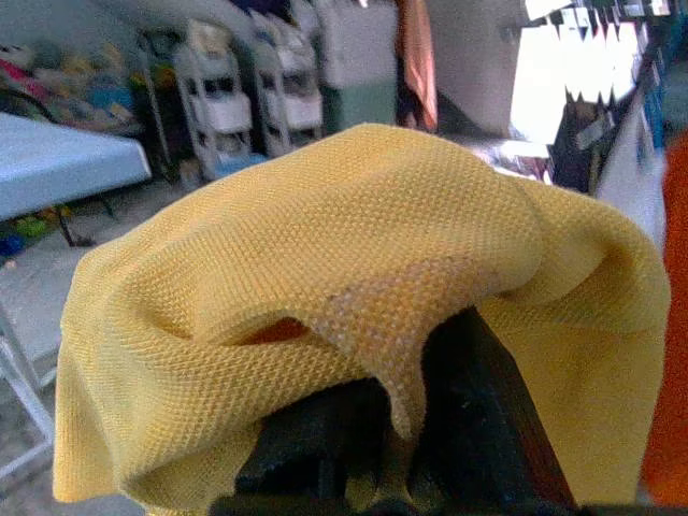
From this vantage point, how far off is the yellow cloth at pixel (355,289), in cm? 5.6
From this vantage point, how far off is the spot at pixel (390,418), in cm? 6.2
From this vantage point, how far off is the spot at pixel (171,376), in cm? 6.1
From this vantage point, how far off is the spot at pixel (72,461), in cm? 11.1
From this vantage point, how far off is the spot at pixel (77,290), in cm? 10.2
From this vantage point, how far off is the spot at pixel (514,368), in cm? 6.4
